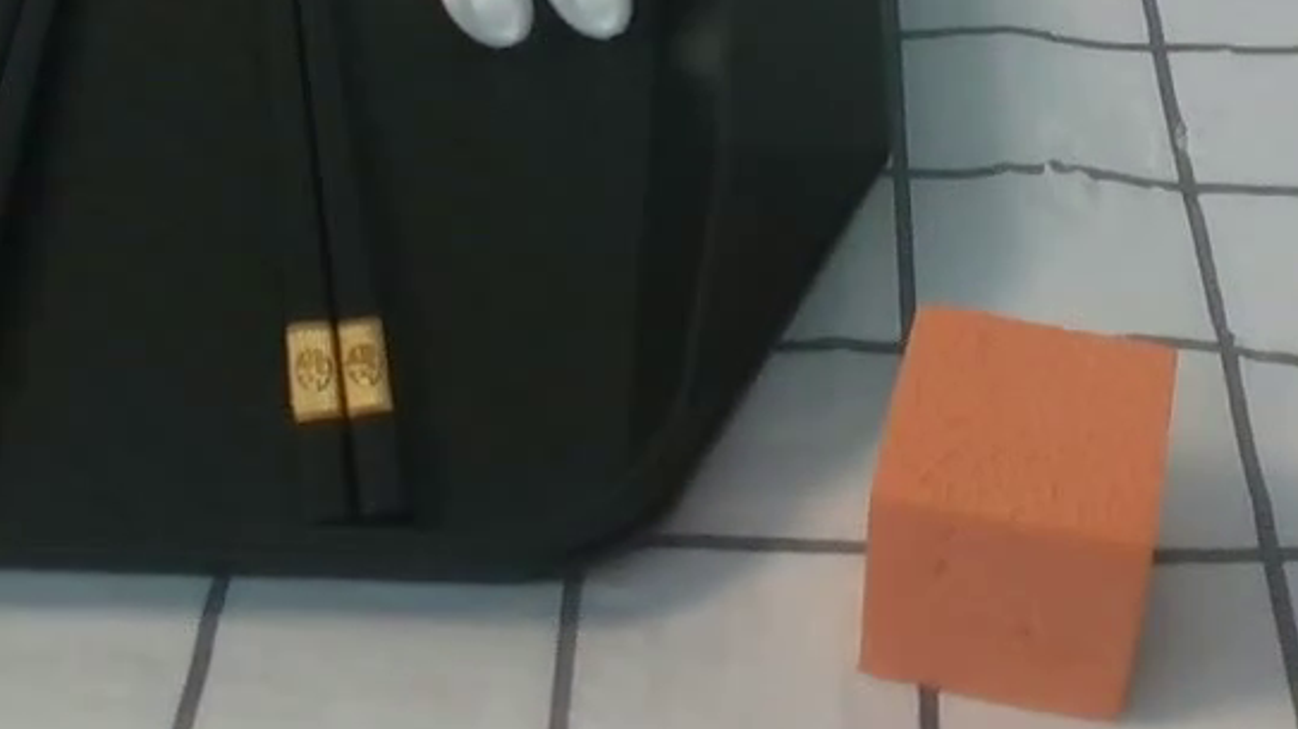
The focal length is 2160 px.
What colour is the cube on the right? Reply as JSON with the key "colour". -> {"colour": "orange"}
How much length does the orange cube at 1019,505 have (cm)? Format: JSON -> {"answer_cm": 4.6}
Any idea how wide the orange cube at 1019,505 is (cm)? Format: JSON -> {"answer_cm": 3.2}
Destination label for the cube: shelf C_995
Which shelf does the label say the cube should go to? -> Shelf C_995
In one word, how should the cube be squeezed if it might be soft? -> Gently
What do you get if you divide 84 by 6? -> 84 divided by 6 is 14.
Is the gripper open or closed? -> It looks nearly closed, with just a small gap between its two fingertips.
